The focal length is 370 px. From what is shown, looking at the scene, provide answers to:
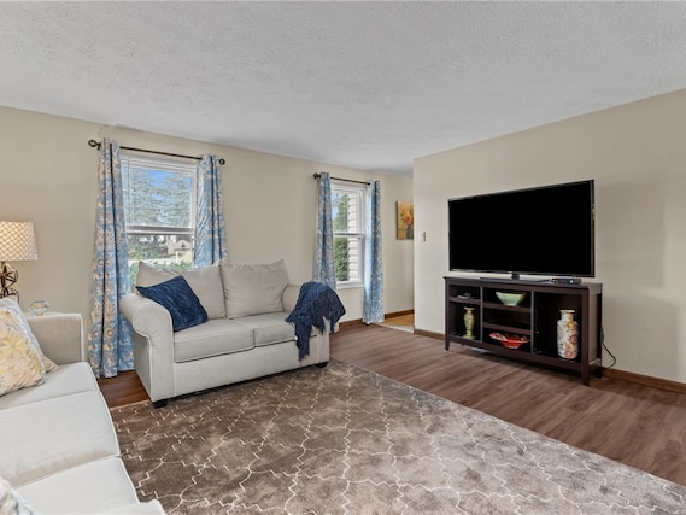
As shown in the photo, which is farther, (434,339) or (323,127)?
(434,339)

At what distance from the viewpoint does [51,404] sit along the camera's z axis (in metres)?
1.48

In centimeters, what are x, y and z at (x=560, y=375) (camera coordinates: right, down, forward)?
(185, 101, 320)

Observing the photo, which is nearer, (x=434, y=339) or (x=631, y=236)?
(x=631, y=236)

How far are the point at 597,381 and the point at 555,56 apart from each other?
2.52 metres

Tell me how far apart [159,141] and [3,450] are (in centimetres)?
321

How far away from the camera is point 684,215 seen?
2.82 metres

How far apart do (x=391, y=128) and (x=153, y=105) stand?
82.9 inches

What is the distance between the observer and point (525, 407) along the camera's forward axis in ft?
8.53

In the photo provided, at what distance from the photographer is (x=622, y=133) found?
10.2ft

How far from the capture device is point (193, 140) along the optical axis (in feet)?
12.8

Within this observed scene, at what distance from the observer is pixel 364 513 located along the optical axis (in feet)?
5.09

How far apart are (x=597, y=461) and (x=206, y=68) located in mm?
3188

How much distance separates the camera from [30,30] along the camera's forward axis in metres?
1.94

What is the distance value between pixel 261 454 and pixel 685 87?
3856mm

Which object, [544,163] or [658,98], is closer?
[658,98]

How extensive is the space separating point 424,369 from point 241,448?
73.6 inches

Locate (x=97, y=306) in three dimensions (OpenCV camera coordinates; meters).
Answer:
(-2.17, 0.44, 3.21)

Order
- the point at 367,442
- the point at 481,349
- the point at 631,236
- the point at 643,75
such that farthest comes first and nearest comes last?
the point at 481,349
the point at 631,236
the point at 643,75
the point at 367,442

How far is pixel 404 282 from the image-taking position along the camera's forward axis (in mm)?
6020

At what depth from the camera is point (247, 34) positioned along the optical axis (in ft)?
6.65

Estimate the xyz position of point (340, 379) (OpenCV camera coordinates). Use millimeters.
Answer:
(-24, 1027, 3121)

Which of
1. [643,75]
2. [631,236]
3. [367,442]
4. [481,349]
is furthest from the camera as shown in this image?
[481,349]
